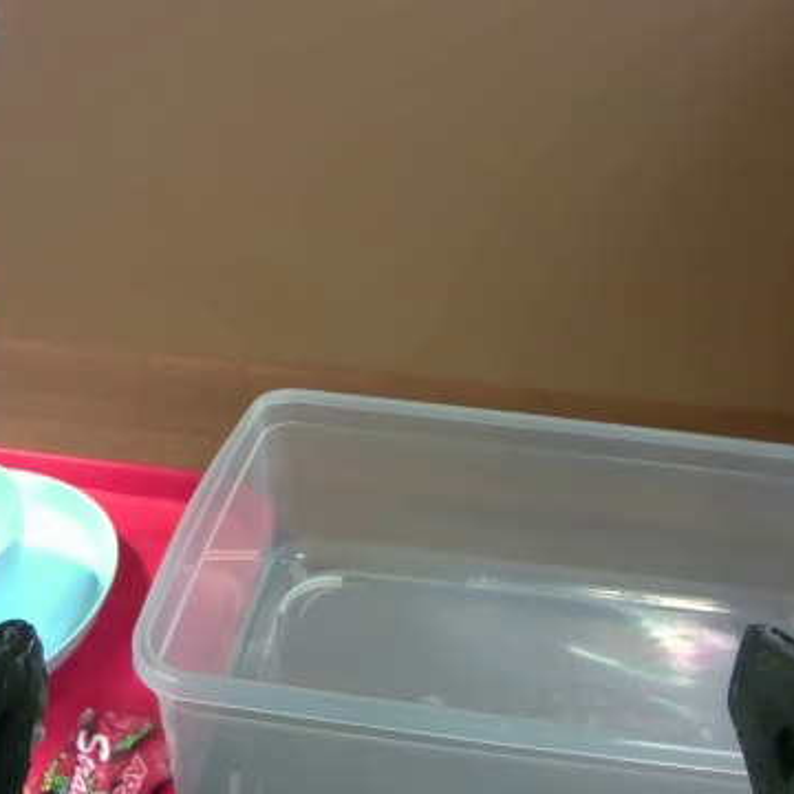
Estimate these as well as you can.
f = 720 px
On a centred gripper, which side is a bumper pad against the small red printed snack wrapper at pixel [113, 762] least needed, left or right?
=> right
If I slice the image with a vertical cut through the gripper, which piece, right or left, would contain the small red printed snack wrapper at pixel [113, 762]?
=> left
